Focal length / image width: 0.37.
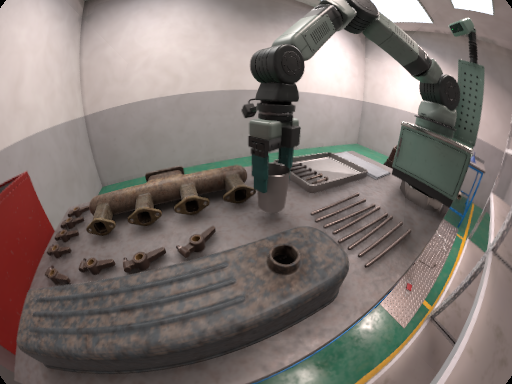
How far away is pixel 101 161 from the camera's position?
2.078 m

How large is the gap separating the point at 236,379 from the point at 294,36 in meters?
0.502

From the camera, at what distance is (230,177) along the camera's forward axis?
0.497 metres

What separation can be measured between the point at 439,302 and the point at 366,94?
14.295ft

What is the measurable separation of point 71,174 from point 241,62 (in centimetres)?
266.2

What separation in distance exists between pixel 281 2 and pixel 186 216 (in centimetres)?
357.5

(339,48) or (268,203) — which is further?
(339,48)

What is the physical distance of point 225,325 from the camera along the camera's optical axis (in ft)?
0.518

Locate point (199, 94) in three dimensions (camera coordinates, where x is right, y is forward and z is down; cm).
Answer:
(-78.8, 233.1, -135.9)

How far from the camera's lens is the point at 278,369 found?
0.523 feet

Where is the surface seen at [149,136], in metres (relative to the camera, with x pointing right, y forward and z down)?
(-1.486, 2.288, -0.774)

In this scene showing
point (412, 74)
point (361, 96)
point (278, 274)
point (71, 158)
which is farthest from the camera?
point (361, 96)

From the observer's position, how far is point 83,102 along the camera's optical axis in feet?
5.226

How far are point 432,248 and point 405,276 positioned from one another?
577mm

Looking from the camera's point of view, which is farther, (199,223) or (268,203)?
(199,223)

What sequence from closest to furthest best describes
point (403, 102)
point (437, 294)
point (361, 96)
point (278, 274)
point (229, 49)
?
1. point (278, 274)
2. point (437, 294)
3. point (229, 49)
4. point (403, 102)
5. point (361, 96)

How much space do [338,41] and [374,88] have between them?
4.422 feet

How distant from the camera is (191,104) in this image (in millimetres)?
2351

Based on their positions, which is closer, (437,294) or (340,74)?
(437,294)

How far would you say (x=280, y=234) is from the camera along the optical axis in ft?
0.921

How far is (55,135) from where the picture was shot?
1045 mm

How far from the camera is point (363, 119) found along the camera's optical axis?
3.833 m

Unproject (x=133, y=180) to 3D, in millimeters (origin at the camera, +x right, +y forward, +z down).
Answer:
(-1799, 2389, -169)
